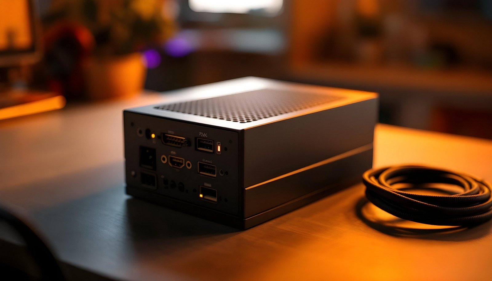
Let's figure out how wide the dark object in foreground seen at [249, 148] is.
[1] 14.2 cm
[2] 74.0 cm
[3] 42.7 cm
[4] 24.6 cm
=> [1] 14.2 cm
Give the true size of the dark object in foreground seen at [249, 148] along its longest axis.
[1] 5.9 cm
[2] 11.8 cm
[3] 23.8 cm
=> [3] 23.8 cm
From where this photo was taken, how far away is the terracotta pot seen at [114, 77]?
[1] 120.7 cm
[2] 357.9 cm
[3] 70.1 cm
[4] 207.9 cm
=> [1] 120.7 cm
